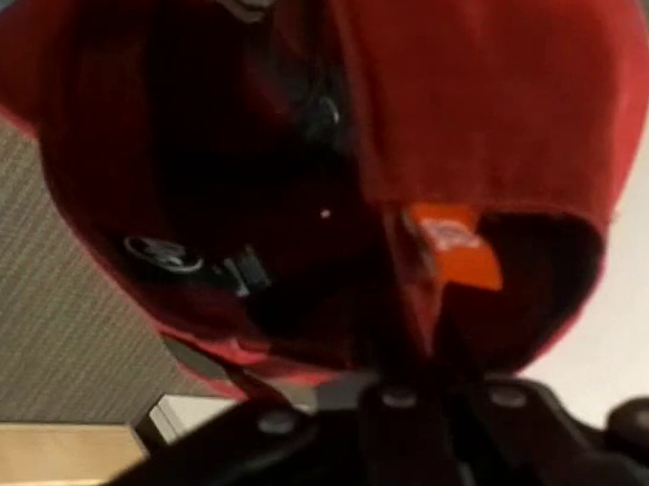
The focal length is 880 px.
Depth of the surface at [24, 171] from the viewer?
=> Maybe 1.502 metres.
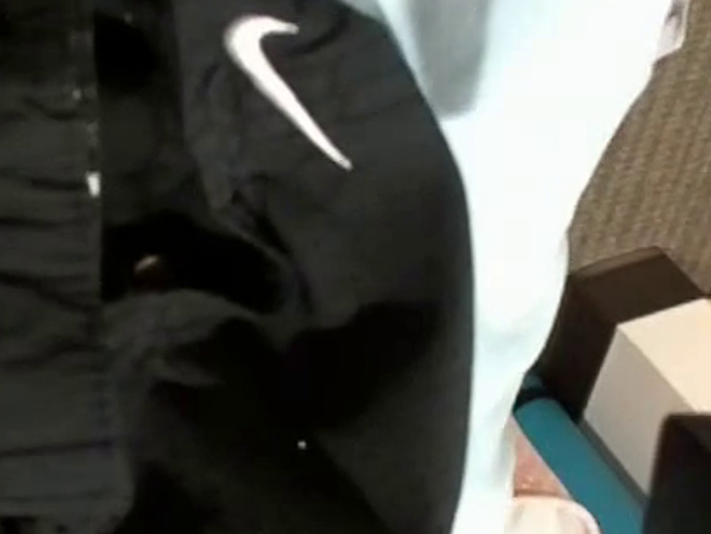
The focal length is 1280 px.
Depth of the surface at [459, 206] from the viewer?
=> Maybe 0.202 metres.
